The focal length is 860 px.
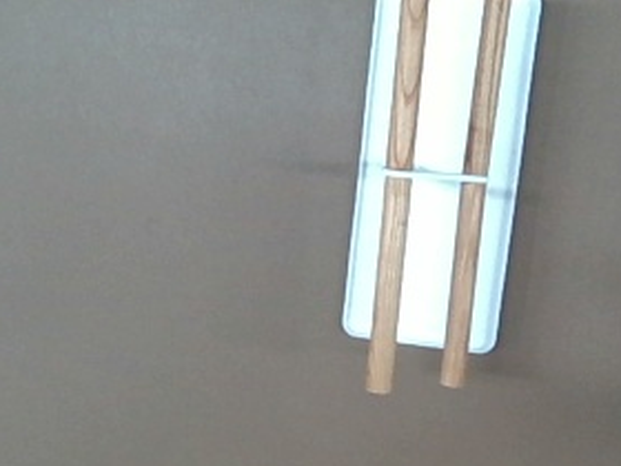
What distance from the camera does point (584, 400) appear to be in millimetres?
573

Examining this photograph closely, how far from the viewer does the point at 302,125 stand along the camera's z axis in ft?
1.944

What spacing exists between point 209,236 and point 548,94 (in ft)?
0.822

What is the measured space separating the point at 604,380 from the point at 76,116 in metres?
0.409

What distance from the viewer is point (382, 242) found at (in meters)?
0.455

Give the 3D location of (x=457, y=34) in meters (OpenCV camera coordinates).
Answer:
(0.094, -0.125, 0.546)

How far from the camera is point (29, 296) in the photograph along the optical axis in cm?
64.2

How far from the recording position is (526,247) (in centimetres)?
57.1

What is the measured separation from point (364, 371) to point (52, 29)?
320 mm

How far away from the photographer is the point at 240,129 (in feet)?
1.973

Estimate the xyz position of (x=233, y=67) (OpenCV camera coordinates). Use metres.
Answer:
(-0.050, -0.111, 0.598)

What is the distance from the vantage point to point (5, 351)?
65.0 centimetres

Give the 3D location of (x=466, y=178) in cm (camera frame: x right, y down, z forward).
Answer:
(8.7, -3.0, 47.1)

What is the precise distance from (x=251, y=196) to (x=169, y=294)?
9.3 cm

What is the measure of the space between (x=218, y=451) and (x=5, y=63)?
312 mm

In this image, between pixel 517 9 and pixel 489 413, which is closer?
pixel 517 9

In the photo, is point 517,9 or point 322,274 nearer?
point 517,9

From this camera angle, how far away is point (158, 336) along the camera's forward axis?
0.627m

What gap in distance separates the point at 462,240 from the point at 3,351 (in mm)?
364

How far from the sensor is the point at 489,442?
58.8 centimetres
